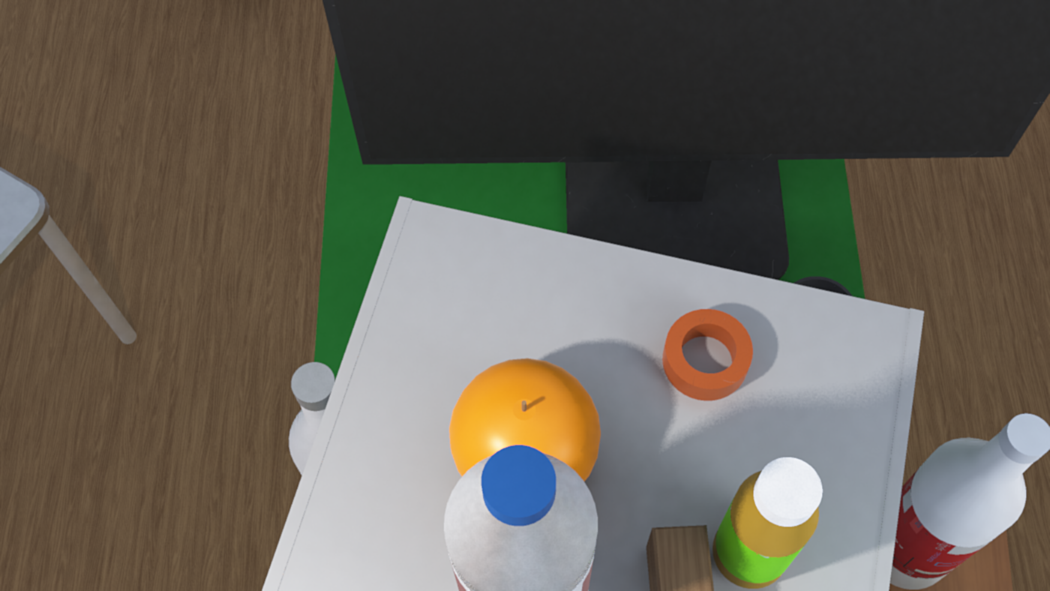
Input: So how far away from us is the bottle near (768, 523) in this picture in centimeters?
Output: 58.1cm.
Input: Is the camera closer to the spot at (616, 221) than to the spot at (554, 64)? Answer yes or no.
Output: No.
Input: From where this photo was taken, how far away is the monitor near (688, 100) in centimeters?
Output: 105.7cm.
